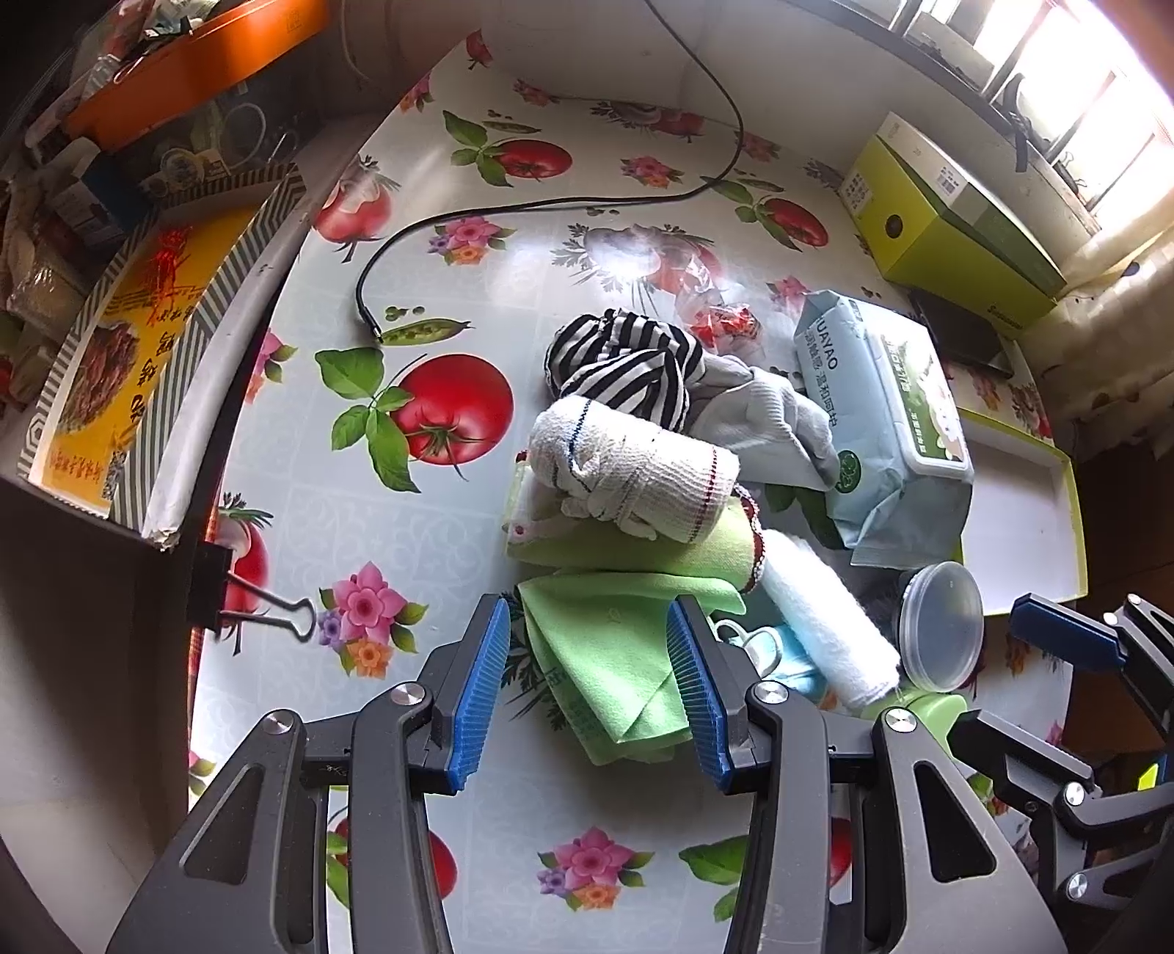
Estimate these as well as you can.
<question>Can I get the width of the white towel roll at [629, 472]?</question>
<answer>Somewhere near 0.040 meters.</answer>
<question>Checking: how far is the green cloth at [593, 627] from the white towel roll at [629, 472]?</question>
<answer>That's roughly 0.066 meters.</answer>
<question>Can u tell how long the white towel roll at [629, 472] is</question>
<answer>Around 0.076 meters, longest side.</answer>
